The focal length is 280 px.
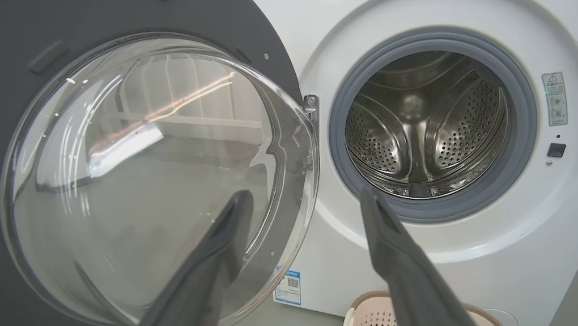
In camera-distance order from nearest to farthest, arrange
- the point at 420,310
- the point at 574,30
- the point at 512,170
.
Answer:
1. the point at 420,310
2. the point at 574,30
3. the point at 512,170

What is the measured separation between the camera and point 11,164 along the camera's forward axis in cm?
19.2

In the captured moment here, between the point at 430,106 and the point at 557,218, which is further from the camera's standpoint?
the point at 430,106

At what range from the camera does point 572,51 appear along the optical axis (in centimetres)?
34.0

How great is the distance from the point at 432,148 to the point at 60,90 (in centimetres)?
83.2

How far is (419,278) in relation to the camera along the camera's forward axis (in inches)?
2.49

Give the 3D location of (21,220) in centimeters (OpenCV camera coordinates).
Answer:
(-18.4, 3.9, 19.9)

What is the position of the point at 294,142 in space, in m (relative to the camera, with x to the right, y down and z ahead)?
(0.008, -0.026, 0.367)

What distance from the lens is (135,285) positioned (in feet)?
0.808

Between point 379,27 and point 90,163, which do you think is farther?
point 379,27

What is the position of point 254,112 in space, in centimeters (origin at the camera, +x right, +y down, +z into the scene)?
(-3.9, -5.9, 33.3)

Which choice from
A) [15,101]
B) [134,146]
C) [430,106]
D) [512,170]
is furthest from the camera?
[430,106]

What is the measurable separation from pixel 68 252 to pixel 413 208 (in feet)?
1.668

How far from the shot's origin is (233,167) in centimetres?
33.2

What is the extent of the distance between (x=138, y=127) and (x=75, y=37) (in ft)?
0.247

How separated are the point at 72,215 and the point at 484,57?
0.525m

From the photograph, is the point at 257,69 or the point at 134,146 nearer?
the point at 134,146

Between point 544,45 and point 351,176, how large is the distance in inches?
14.22

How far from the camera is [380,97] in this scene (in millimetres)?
806

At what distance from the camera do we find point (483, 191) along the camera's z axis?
45.5 centimetres

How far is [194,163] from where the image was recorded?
290 mm

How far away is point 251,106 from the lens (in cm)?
32.8

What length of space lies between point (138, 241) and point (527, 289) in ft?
2.119
